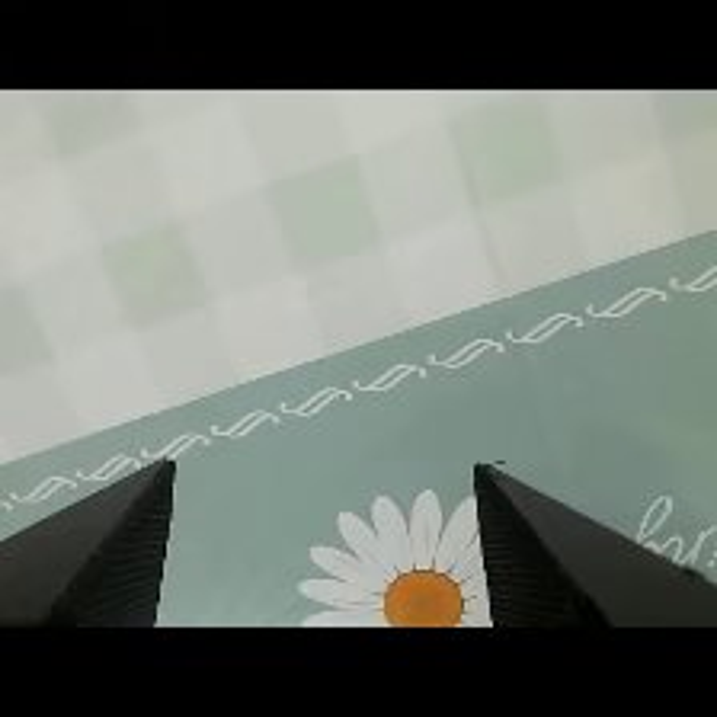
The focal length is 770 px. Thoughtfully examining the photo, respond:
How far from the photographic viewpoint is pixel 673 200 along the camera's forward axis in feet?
1.008

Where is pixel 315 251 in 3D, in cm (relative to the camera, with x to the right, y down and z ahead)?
(-0.8, -5.0, 32.3)

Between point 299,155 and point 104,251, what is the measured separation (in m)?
0.093

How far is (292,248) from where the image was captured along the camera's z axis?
323mm

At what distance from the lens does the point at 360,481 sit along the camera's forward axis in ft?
1.150

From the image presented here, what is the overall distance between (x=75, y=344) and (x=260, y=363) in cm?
8.4

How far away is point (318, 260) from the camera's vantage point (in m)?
0.324

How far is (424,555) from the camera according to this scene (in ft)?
1.176

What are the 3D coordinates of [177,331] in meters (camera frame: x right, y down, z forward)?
(-0.069, -0.017, 0.337)

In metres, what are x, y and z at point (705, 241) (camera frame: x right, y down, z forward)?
(0.151, -0.053, 0.312)

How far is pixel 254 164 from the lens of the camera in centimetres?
31.5

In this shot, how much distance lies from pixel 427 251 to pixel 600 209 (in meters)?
0.071

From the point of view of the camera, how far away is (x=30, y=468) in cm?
36.2

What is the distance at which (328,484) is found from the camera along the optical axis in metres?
0.352

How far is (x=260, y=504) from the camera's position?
0.358 m

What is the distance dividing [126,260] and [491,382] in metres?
0.166

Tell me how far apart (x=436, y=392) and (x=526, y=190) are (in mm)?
92

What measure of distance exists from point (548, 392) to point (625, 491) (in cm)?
5.9
